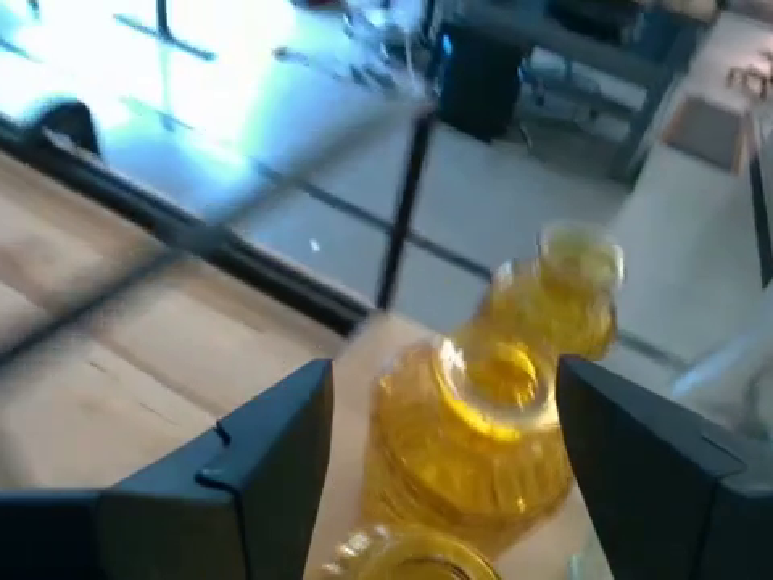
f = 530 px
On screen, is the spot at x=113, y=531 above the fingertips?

No.

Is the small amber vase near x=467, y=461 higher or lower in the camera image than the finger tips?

The small amber vase near x=467, y=461 is lower in the camera image.

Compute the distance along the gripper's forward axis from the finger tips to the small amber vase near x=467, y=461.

0.037 m from the fingertips.

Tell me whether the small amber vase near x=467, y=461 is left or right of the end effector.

That's right.

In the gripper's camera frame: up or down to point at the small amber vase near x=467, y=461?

The answer is down.

